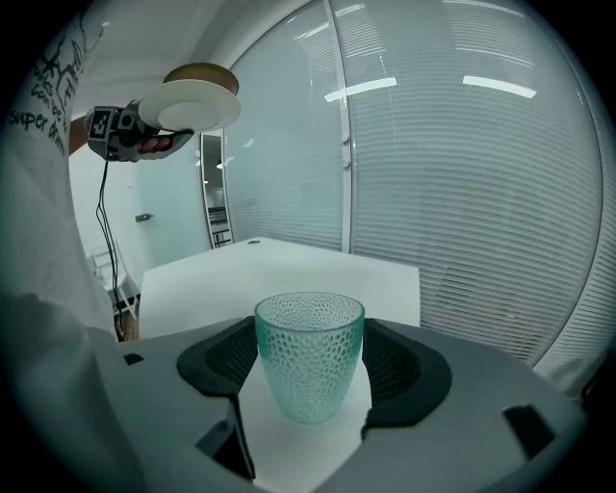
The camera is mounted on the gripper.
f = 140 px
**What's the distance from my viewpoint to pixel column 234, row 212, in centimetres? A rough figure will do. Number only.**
115

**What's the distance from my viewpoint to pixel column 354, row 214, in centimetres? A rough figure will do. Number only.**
55

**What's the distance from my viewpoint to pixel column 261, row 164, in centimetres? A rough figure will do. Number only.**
81

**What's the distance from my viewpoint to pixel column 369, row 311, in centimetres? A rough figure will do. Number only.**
25

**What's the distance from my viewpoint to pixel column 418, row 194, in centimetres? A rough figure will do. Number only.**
40

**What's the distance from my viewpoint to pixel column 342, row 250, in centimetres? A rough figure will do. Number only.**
60

